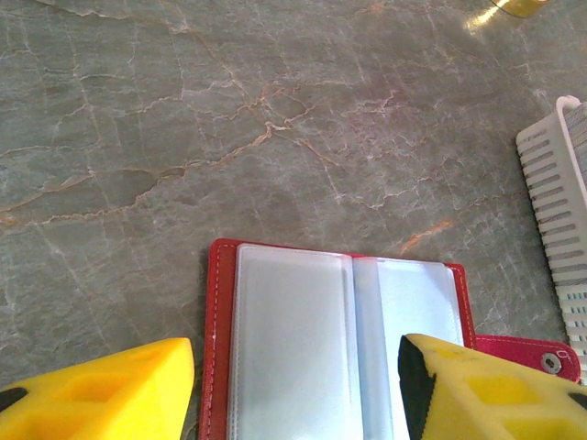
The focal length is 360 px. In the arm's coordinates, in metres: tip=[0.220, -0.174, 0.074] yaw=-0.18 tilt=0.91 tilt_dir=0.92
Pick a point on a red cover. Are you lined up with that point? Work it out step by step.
Red cover: pixel (526, 352)
Going straight down, the gripper lands at: (224, 351)
Gap right in the picture: about 0.161 m
Gap up in the picture: about -0.003 m
Picture right, in the arm's axes = (cos(yaw), sin(yaw)) = (cos(-0.18), sin(-0.18)) = (0.984, -0.179)
Picture up, in the arm's axes = (-sin(yaw), cos(yaw)) = (0.179, 0.984)
Move = gap right * picture right + gap up * picture up = 0.161 * (0.984, -0.179) + (-0.003) * (0.179, 0.984) = (0.158, -0.032) m
Target = tip + move = (0.220, -0.174) + (0.158, -0.032) = (0.378, -0.206) m
Distance to move = sqrt(0.158^2 + (-0.032)^2) = 0.161 m
Lined up (within 0.02 m)? 0.161 >= 0.02, so no
